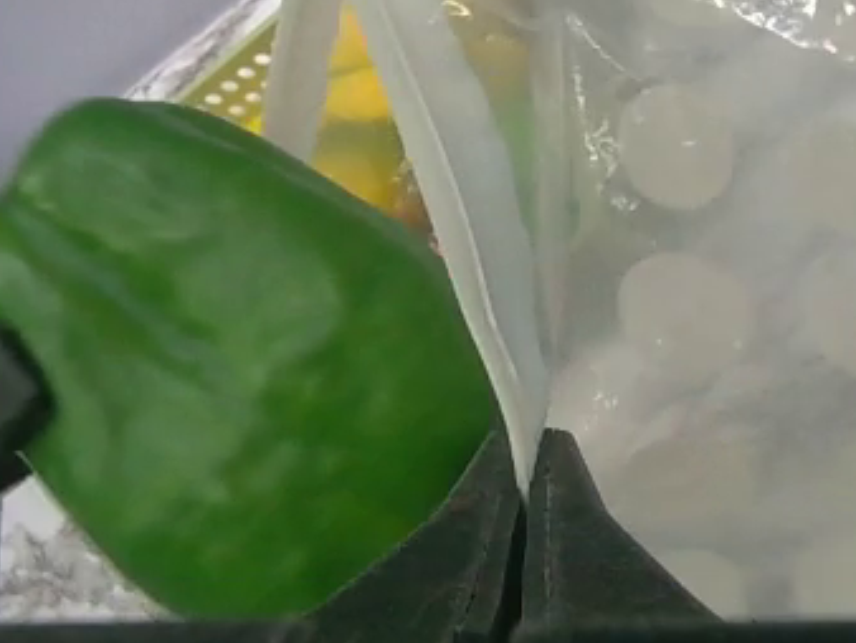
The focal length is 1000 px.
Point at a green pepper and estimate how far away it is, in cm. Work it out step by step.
Location: (257, 358)
Endpoints: (59, 500), (356, 203)
Span in pixels = sqrt((356 - 59)^2 + (500 - 203)^2) = 420 px
Real span ≈ 6.2 cm
Distance from the camera = focal length * real span / span in pixels = 1000 * 6.2 / 420 = 14.8 cm
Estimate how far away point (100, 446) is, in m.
0.143
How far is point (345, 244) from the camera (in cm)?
14.6
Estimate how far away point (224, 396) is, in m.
0.139
